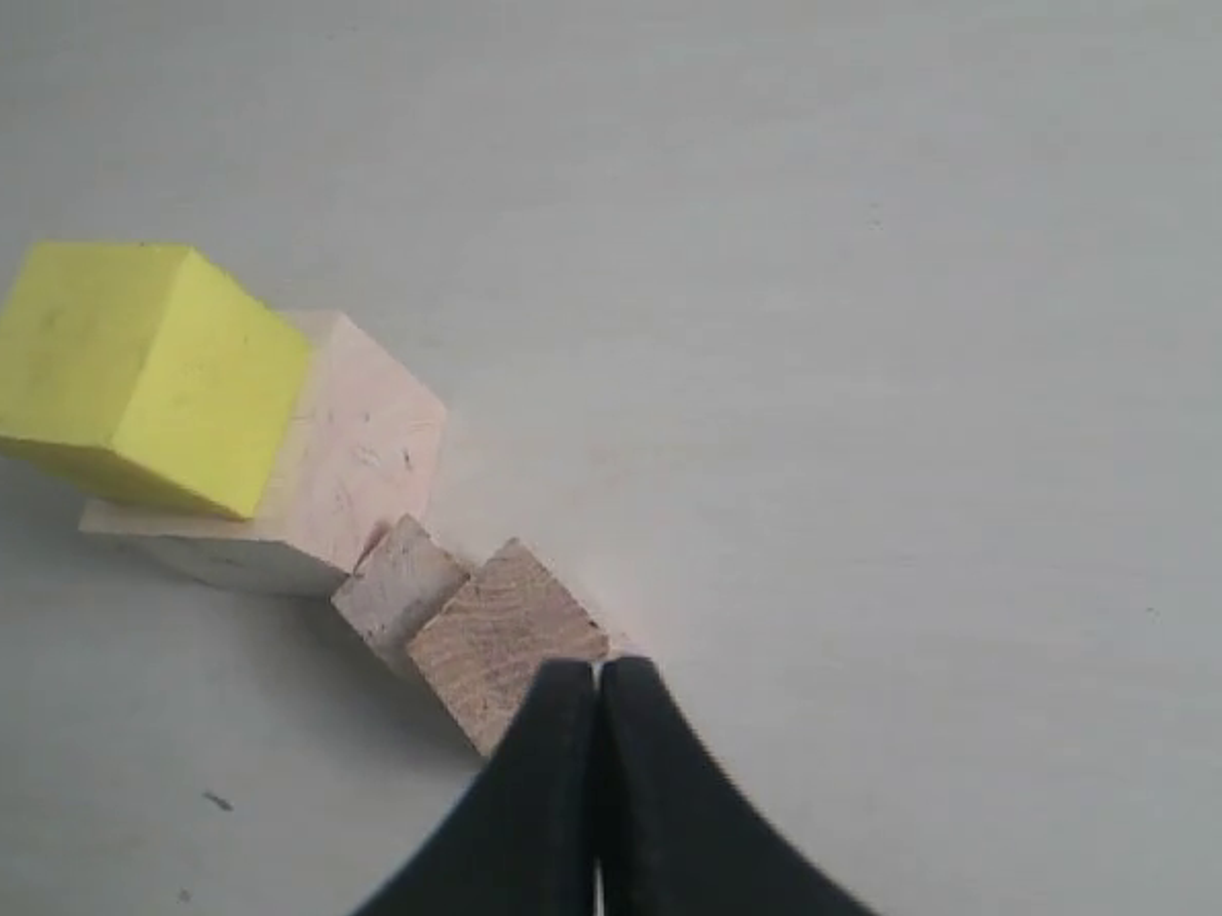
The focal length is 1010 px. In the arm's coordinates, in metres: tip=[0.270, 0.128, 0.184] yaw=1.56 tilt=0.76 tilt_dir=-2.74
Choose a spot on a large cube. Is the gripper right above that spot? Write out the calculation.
Large cube: at (132, 374)
Spot straight below the gripper: (816, 776)
Gap right in the picture ~ -0.153 m
Gap up in the picture ~ 0.095 m
Picture right, in the arm's axes = (cos(yaw), sin(yaw)) = (cos(1.56), sin(1.56)) = (0.011, 1.000)
Picture up, in the arm's axes = (-sin(yaw), cos(yaw)) = (-1.000, 0.011)
Move = gap right * picture right + gap up * picture up = -0.153 * (0.011, 1.000) + 0.095 * (-1.000, 0.011) = (-0.097, -0.152) m
Target = tip + move = (0.270, 0.128) + (-0.097, -0.152) = (0.173, -0.024) m
Length of the move = sqrt((-0.097)**2 + (-0.152)**2) = 0.180 m
Lined up (within 0.02 m)? 0.180 >= 0.02, so no
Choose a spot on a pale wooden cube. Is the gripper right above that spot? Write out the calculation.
Pale wooden cube: at (403, 584)
Spot straight below the gripper: (816, 776)
Gap right in the picture ~ -0.123 m
Gap up in the picture ~ 0.056 m
Picture right, in the arm's axes = (cos(yaw), sin(yaw)) = (cos(1.56), sin(1.56)) = (0.011, 1.000)
Picture up, in the arm's axes = (-sin(yaw), cos(yaw)) = (-1.000, 0.011)
Move = gap right * picture right + gap up * picture up = -0.123 * (0.011, 1.000) + 0.056 * (-1.000, 0.011) = (-0.057, -0.122) m
Target = tip + move = (0.270, 0.128) + (-0.057, -0.122) = (0.213, 0.006) m
Length of the move = sqrt((-0.057)**2 + (-0.122)**2) = 0.135 m
Lined up (within 0.02 m)? 0.135 >= 0.02, so no
